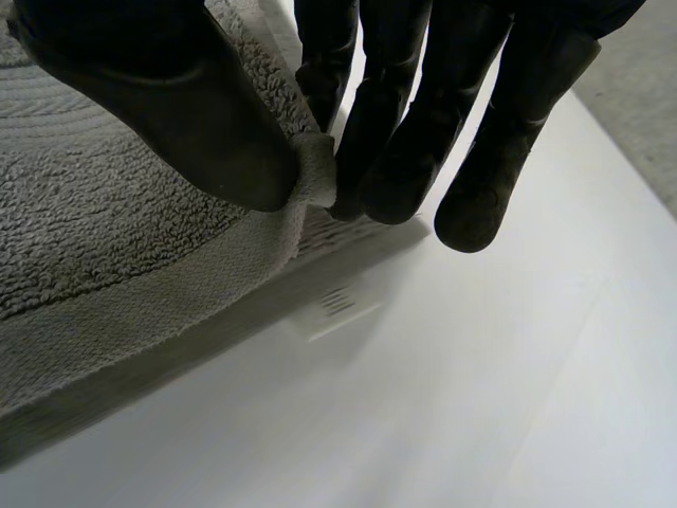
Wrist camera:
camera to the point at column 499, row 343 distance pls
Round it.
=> Roughly 9 inches.
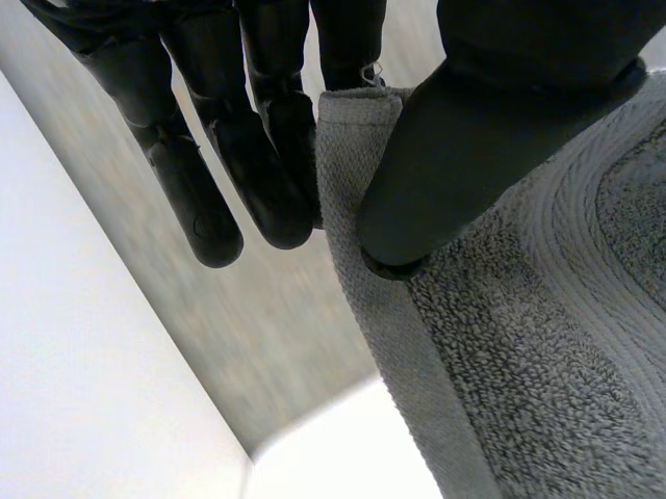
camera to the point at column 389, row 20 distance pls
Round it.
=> Roughly 27 inches.
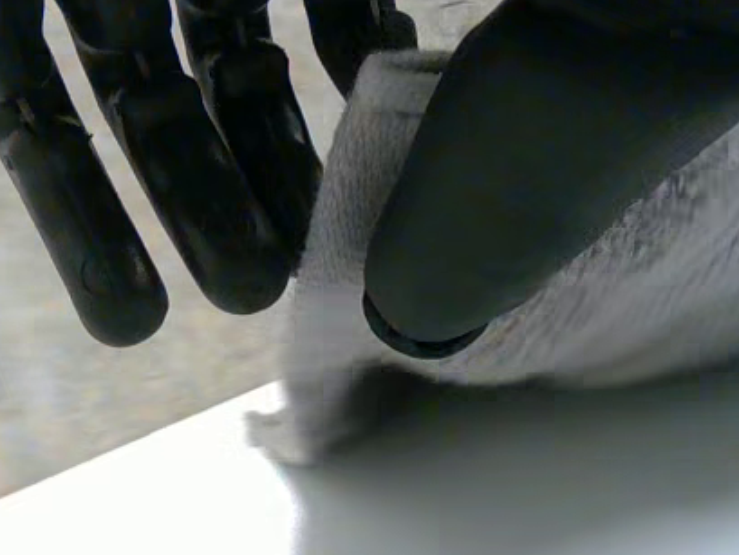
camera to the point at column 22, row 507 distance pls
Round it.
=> Roughly 19 inches.
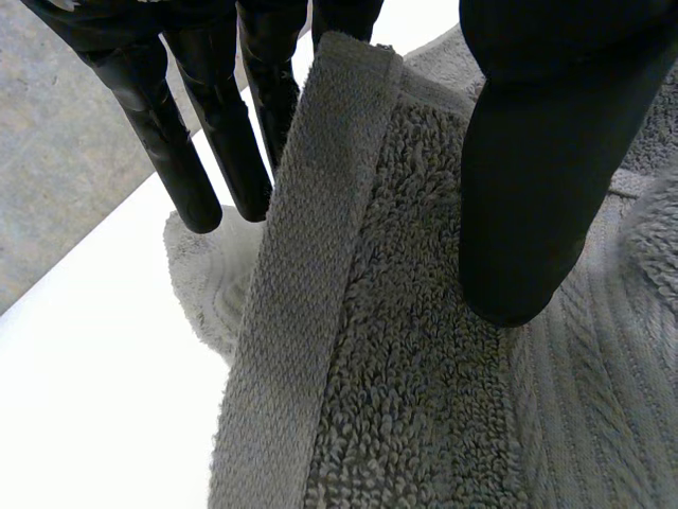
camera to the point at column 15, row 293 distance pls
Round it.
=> Roughly 21 inches.
